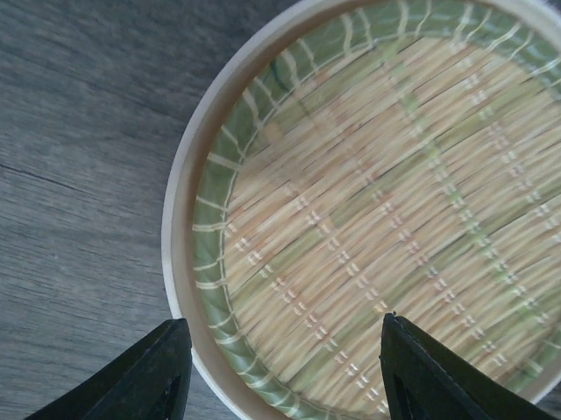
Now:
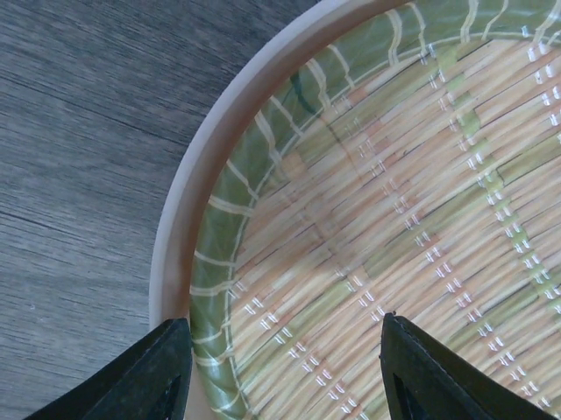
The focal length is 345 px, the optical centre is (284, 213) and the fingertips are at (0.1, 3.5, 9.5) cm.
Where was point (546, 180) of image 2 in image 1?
[473, 149]
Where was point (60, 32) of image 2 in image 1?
[85, 28]
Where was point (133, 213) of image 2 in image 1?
[142, 177]
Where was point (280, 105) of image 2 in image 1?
[262, 84]
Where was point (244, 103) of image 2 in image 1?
[234, 84]
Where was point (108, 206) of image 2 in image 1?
[121, 171]
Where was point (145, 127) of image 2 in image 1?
[154, 105]
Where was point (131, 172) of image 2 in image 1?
[141, 143]
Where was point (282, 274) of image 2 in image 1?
[265, 220]
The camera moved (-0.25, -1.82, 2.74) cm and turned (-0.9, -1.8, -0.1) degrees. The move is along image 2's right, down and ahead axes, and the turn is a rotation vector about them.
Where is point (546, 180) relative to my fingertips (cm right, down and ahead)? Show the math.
Match in image 1: (473, 149)
Lens distortion: small
Without the rotation = (473, 149) rotated by (0.9, 1.8, 0.1) degrees = (488, 143)
Shift in x = 488 - 546 = -58 px
Pixels from centre = 488 - 284 = 204 px
Depth = (focal length * move right - pixels from centre * move ahead) / shift = (345 * (-0.25) - 204 * 2.74) / (-58) = (-86.25 - 558.96) / (-58) = -645.21 / (-58) = 11.1 cm
Right of the camera: about 8.6 cm
Down from the camera: about -1.1 cm
From the fingertips = (right, down, depth) - fingertips = (8.6, -1.1, 11.1) - (0.1, 3.5, 9.5) = (8.5, -4.6, 1.6) cm
Between the fingers? no
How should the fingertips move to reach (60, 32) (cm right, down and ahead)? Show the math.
Match in image 1: (85, 28)
Lens distortion: small
Without the rotation = (85, 28) rotated by (0.9, 1.8, 0.1) degrees = (98, 24)
Shift in x = 98 - 60 = 38 px
Pixels from centre = 98 - 284 = -186 px
Depth = (focal length * move right - pixels from centre * move ahead) / shift = (345 * (-0.25) - (-186) * 2.74) / 38 = (-86.25 - (-509.64)) / 38 = 423.39 / 38 = 11.1 cm
Right of the camera: about -7.3 cm
Down from the camera: about -5.9 cm
From the fingertips = (right, down, depth) - fingertips = (-7.3, -5.9, 11.1) - (0.1, 3.5, 9.5) = (-7.4, -9.4, 1.6) cm
Between the fingers? no
